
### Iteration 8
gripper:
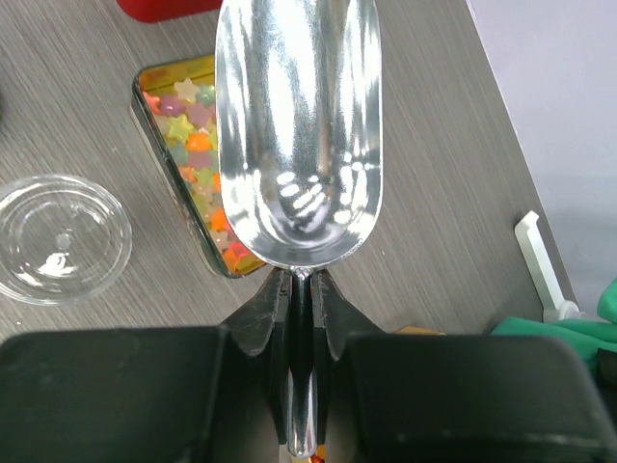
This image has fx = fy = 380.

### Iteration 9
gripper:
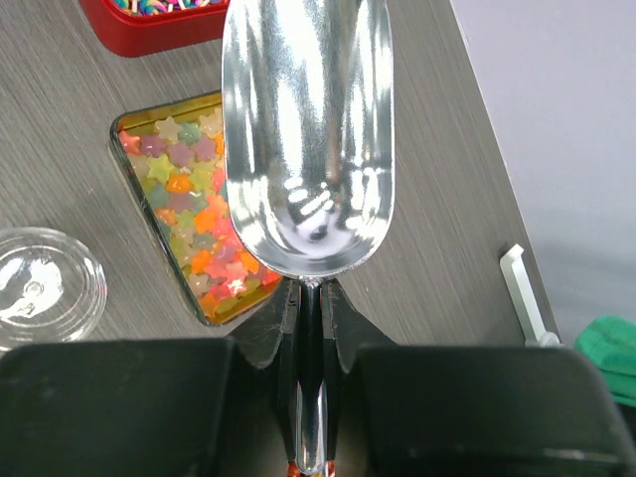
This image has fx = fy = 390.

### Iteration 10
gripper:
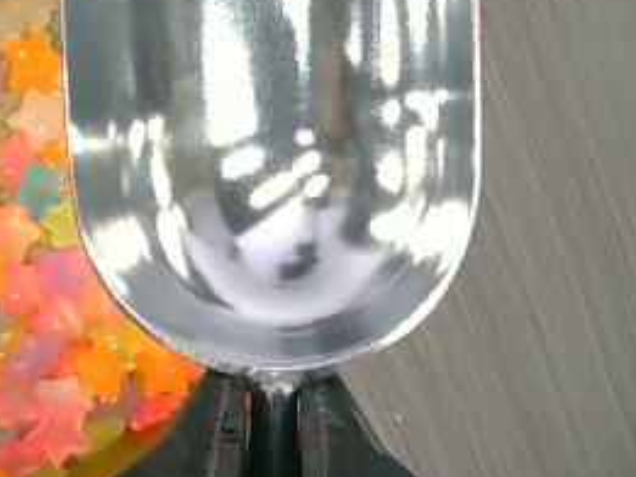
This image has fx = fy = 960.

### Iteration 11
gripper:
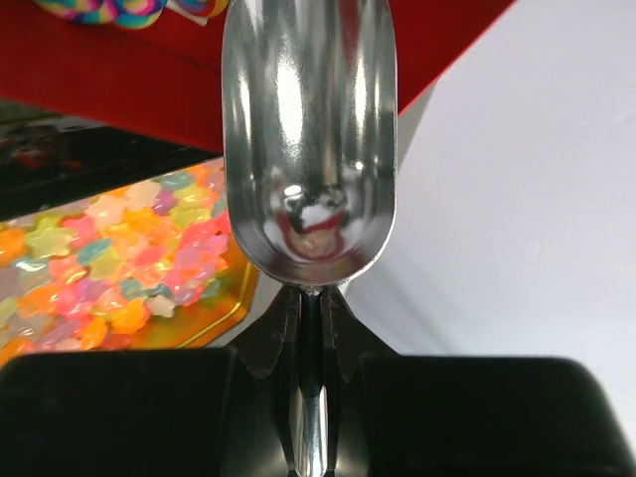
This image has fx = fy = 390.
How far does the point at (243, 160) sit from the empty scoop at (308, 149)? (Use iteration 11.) Around 2.1 cm.
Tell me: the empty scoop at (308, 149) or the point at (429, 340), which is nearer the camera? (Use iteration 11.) The empty scoop at (308, 149).
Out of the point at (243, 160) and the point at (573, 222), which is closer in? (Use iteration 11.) The point at (243, 160).
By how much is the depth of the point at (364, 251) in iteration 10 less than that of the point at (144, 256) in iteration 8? 17.8 cm.
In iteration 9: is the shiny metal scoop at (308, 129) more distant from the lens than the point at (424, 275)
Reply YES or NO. NO.
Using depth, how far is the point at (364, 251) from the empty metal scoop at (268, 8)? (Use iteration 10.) Around 3.4 cm.
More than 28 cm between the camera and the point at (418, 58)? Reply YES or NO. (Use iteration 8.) YES.
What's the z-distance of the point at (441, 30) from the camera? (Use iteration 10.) Around 12.8 cm.
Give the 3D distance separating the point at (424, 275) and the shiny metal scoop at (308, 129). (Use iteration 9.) Around 40.4 cm.
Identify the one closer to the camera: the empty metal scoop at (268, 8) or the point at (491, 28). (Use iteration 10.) The empty metal scoop at (268, 8).
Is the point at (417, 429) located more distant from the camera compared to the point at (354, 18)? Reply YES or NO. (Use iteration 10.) YES.
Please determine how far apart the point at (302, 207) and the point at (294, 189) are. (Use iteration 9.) Around 0.6 cm.
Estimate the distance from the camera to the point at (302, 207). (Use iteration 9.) Around 12.7 cm.
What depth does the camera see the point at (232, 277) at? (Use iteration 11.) Around 31.6 cm.
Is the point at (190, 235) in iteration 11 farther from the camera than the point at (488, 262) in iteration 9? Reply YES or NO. NO.
